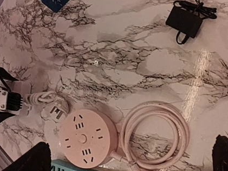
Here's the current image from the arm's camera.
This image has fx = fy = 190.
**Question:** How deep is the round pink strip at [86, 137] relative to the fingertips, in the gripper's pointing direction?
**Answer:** Looks like 0.135 m.

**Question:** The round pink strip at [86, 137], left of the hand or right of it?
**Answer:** Left, as far as I can tell.

